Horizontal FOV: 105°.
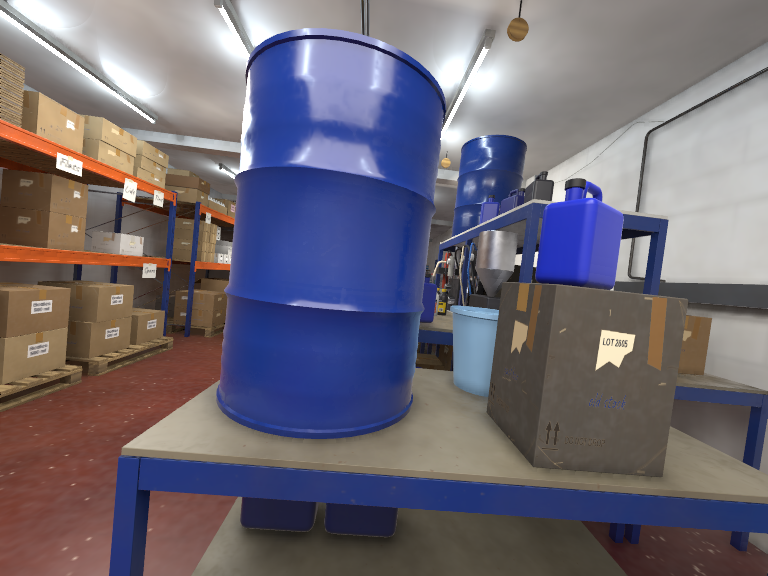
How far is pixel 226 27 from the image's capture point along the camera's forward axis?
2004mm

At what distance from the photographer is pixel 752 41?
5.531 feet

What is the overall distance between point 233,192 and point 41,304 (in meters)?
5.243

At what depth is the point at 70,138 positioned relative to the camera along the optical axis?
2412 millimetres

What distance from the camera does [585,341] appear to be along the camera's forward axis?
0.638m

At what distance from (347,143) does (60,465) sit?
86.39 inches

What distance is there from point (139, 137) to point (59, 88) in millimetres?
834

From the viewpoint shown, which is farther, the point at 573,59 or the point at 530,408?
the point at 573,59

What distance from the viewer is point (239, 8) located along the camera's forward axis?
6.044 feet

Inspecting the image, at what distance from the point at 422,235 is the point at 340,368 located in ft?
1.305

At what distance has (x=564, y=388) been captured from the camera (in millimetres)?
640

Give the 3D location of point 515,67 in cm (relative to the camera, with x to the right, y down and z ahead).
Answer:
(91.8, -153.9, 207.7)

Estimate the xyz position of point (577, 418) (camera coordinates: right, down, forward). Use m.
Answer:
(0.419, 0.282, 0.644)

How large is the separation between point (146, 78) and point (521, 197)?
3.401 metres

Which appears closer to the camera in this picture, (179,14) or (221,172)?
(179,14)

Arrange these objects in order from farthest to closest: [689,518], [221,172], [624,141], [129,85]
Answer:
[221,172]
[129,85]
[624,141]
[689,518]

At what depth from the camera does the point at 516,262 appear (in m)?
4.157

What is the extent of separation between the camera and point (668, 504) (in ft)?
2.035

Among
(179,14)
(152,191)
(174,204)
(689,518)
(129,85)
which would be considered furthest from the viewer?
(174,204)

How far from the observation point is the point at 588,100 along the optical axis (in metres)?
2.337

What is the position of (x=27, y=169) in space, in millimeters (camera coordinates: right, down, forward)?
(-3580, -1190, 2989)

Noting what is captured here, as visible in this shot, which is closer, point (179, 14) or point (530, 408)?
point (530, 408)

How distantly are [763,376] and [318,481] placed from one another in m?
2.309
